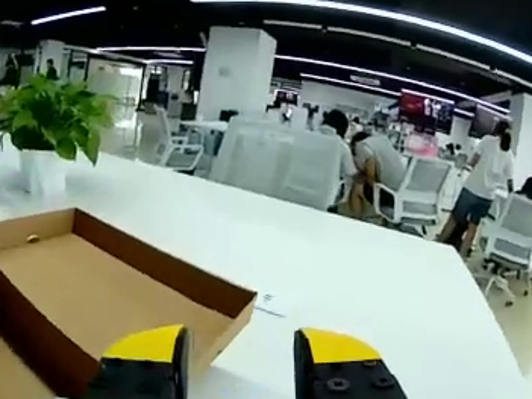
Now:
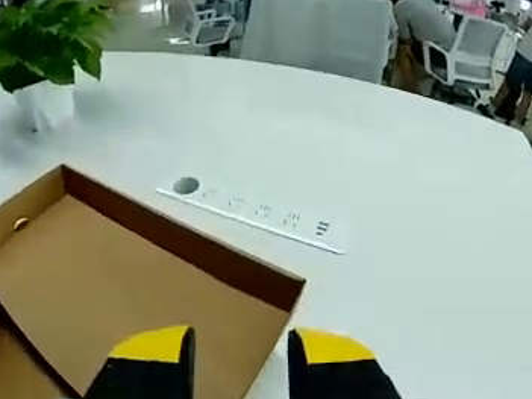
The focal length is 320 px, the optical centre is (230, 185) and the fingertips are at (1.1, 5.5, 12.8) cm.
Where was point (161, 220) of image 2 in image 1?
[154, 252]
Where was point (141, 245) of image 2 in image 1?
[133, 273]
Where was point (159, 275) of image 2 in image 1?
[146, 295]
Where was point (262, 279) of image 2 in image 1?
[225, 296]
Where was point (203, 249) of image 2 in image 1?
[183, 274]
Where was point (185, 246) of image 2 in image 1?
[168, 273]
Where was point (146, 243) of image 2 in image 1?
[137, 273]
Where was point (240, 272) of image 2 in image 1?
[209, 291]
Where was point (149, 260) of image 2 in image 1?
[139, 284]
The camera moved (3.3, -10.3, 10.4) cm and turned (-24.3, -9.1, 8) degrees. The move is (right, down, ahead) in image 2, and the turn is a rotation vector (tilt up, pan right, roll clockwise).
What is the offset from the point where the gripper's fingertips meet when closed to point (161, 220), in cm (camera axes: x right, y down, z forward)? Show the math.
Match in image 1: (154, 252)
Lens distortion: small
Without the rotation = (154, 252) rotated by (24.3, 9.1, -8) degrees = (207, 121)
Shift in y = 121 − 220 = -99 px
Pixels from centre = 121 − 185 = -64 px
Depth = (focal length × move down − pixels from centre × move ahead) ÷ shift = (320 × (-10.3) − (-64) × 10.4) ÷ (-99) = (-3296 − (-665.6)) ÷ (-99) = -2630.4 ÷ (-99) = 26.6 cm
Right of the camera ≈ -5.9 cm
Down from the camera ≈ 3.0 cm
From the fingertips = (right, down, depth) − fingertips = (-5.9, 3.0, 26.6) − (1.1, 5.5, 12.8) = (-7.0, -2.5, 13.8) cm
Between the fingers? no
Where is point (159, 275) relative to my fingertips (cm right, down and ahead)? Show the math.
Match in image 1: (146, 295)
Lens distortion: small
Without the rotation = (146, 295) rotated by (24.3, 9.1, -8) degrees = (208, 161)
Shift in y = 161 − 275 = -114 px
Pixels from centre = 161 − 185 = -24 px
Depth = (focal length × move down − pixels from centre × move ahead) ÷ shift = (320 × (-10.3) − (-24) × 10.4) ÷ (-114) = (-3296 − (-249.6)) ÷ (-114) = -3046.4 ÷ (-114) = 26.7 cm
Right of the camera ≈ -6.2 cm
Down from the camera ≈ 7.9 cm
From the fingertips = (right, down, depth) − fingertips = (-6.2, 7.9, 26.7) − (1.1, 5.5, 12.8) = (-7.3, 2.4, 13.9) cm
Between the fingers? no
